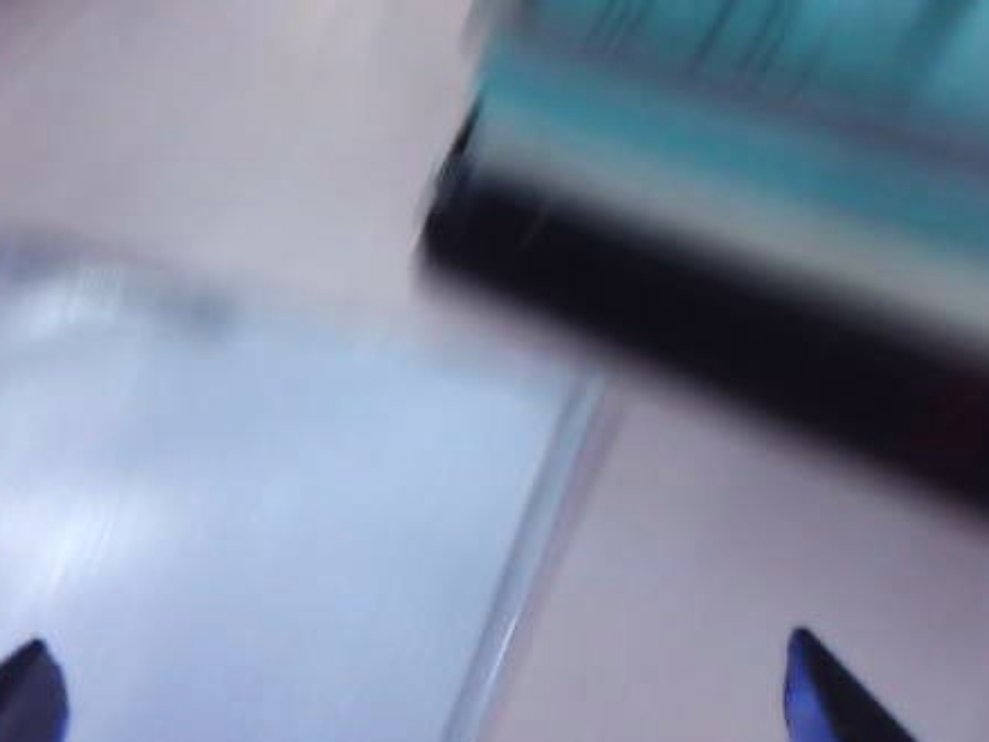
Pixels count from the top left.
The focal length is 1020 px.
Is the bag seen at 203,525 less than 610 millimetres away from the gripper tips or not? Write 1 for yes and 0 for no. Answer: 1
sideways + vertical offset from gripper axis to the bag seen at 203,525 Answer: left: 124 millimetres, down: 224 millimetres
